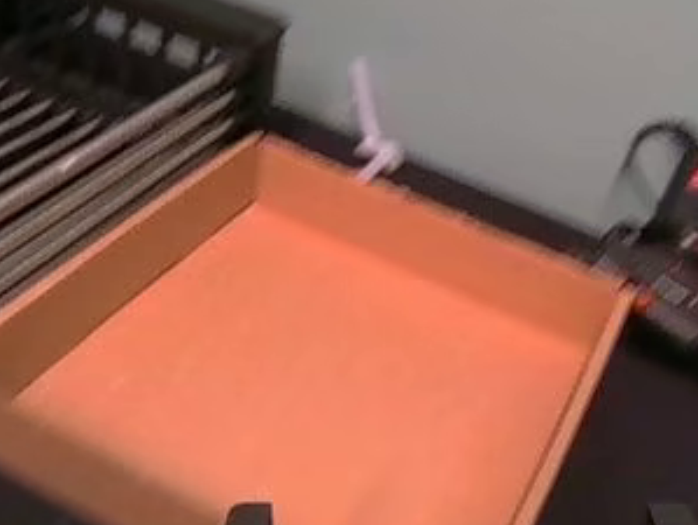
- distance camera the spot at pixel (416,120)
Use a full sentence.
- Relative to the camera, the spot at pixel (416,120) sits at a depth of 54.4 cm.
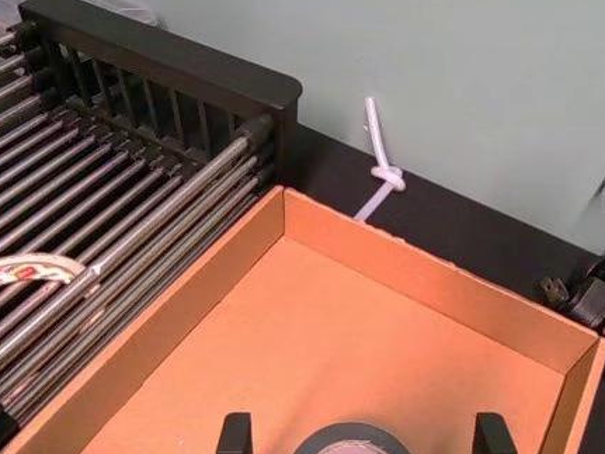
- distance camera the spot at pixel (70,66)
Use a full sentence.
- Relative to the camera, the spot at pixel (70,66) sits at a depth of 42.1 cm.
